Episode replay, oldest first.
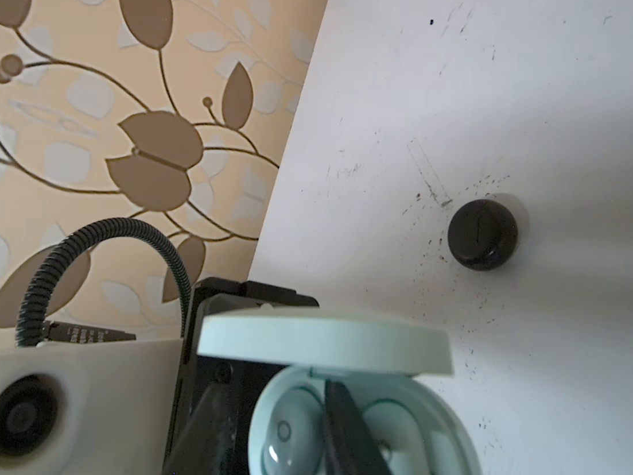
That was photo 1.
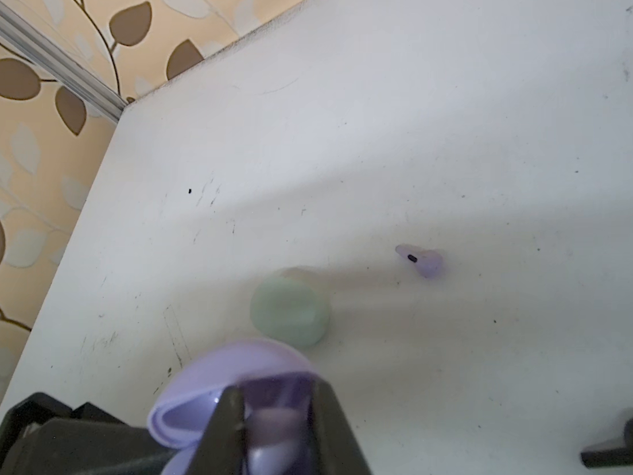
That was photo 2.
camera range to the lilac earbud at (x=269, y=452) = 10 centimetres
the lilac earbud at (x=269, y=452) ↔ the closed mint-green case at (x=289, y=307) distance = 18 centimetres
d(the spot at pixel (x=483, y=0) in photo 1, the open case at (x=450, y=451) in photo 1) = 40 centimetres
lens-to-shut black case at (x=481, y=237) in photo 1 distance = 29 centimetres
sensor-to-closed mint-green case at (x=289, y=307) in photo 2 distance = 28 centimetres
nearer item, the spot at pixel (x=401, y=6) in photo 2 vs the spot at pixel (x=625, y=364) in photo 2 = The spot at pixel (x=625, y=364) in photo 2
